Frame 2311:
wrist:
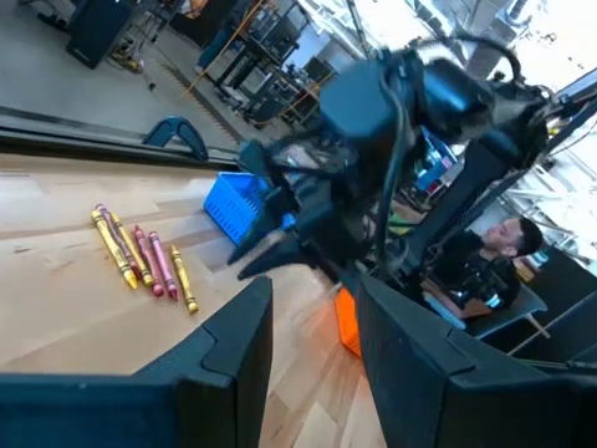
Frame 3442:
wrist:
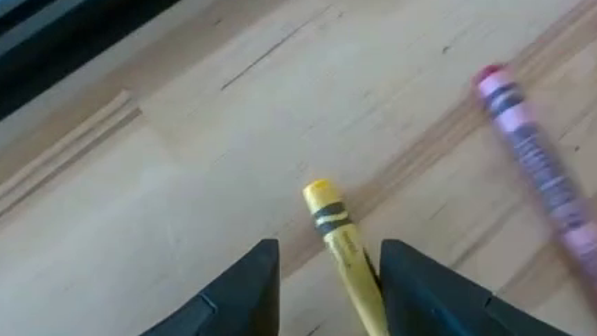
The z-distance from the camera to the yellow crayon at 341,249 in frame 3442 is 12 cm.
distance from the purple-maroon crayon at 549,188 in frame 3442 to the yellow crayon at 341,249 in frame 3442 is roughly 6 cm
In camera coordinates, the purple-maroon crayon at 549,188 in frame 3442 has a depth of 12 cm.
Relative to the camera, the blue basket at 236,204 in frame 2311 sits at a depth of 55 cm.
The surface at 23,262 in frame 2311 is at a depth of 28 cm.
